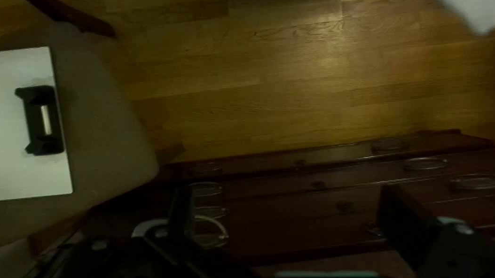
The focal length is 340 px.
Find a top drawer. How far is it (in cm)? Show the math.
Location: (442, 142)
Opposite edges: (179, 172), (479, 138)
Size in pixels = sqrt((479 - 179)^2 + (172 - 138)^2) = 302 px
True size ≈ 78.7 cm
Depth = focal length * true size / size in pixels = 340 * 78.7 / 302 = 88.6 cm
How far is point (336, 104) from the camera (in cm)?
118.2
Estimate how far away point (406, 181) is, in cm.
68.0
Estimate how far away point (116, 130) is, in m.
0.712
